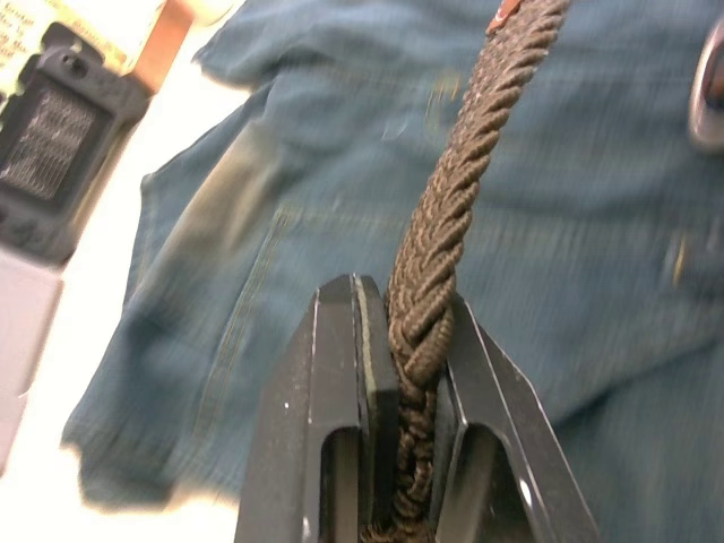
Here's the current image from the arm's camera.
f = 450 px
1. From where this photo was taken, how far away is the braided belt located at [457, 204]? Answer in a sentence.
The distance from the camera to the braided belt located at [457, 204] is 7.0 centimetres.
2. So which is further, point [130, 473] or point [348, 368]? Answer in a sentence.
Of point [130, 473] and point [348, 368], the one with the larger depth is point [130, 473].
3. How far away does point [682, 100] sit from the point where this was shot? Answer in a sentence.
Along the camera's viewing axis, point [682, 100] is 16.7 centimetres out.
